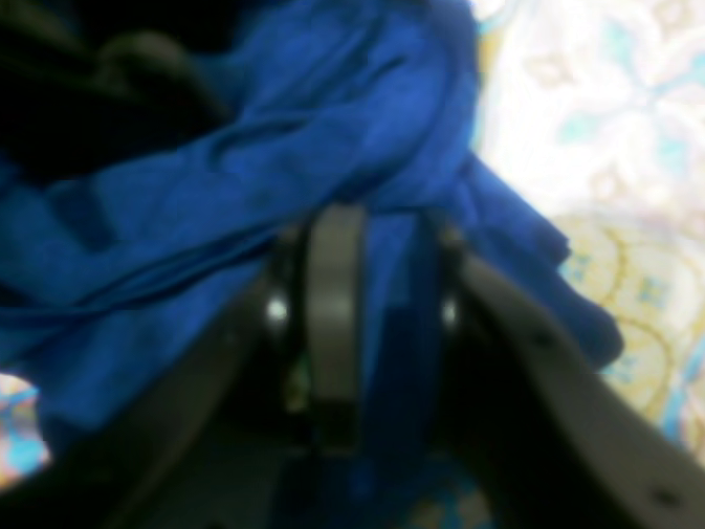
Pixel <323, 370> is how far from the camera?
approx. 4 inches
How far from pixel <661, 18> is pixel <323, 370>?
approx. 7 inches
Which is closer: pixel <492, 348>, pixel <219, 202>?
pixel <492, 348>
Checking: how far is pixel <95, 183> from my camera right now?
approx. 7 inches
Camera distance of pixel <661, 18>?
approx. 7 inches
